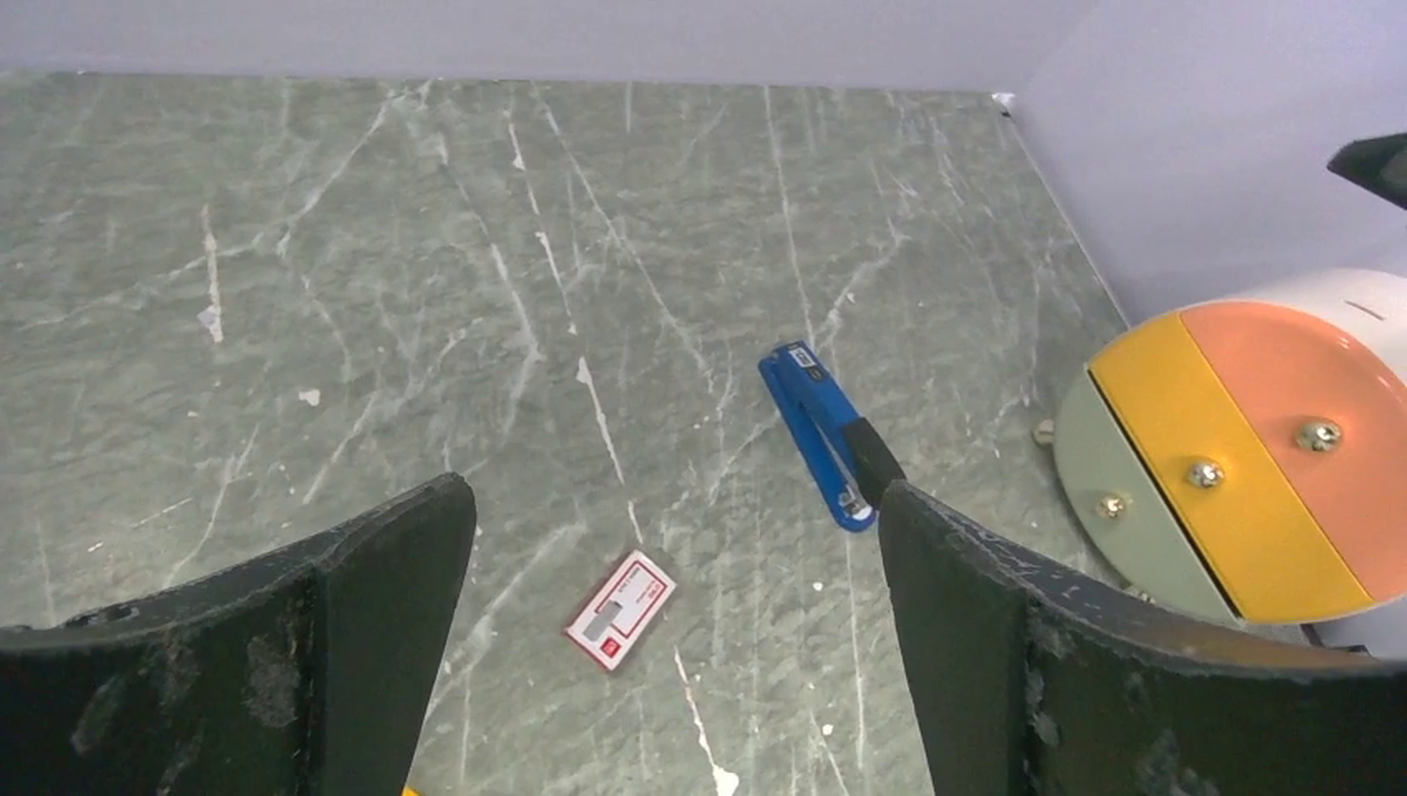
What gripper opening do I need for the red-and-white box at [608, 626] (centimeters)? Number only.
3.9
Which lies at a shorter distance from the camera: the red-and-white box at [608, 626] or the blue stapler at [851, 465]?
red-and-white box
Tell me how far it is between the blue stapler at [851, 465] and the red-and-white box at [608, 626]. (in centimeters) Number only.
20.6
